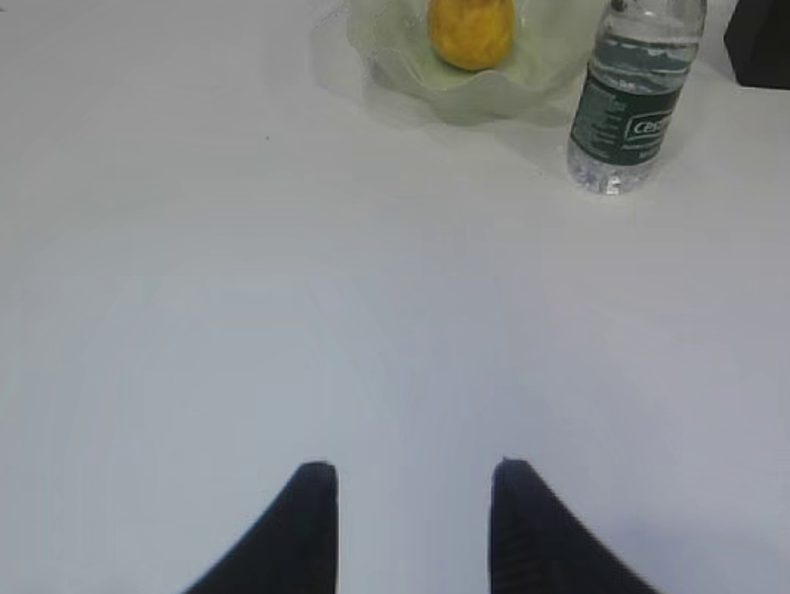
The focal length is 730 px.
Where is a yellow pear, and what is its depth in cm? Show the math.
Location: (469, 21)
Endpoints: (429, 31), (512, 31)
Size in pixels = 512 − 429 = 83 px
Actual size ≈ 6.3 cm
Distance from the camera = focal length × actual size ÷ size in pixels = 730 × 6.3 ÷ 83 = 55.4 cm
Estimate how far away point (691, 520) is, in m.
0.352
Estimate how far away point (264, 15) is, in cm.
63.1
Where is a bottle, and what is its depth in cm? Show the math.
Location: (651, 28)
Endpoints: (587, 75), (676, 98)
Size in pixels = √((676 − 587)² + (98 − 75)²) = 92 px
Actual size ≈ 5.5 cm
Distance from the camera = focal length × actual size ÷ size in pixels = 730 × 5.5 ÷ 92 = 43.6 cm
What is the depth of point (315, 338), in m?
0.415
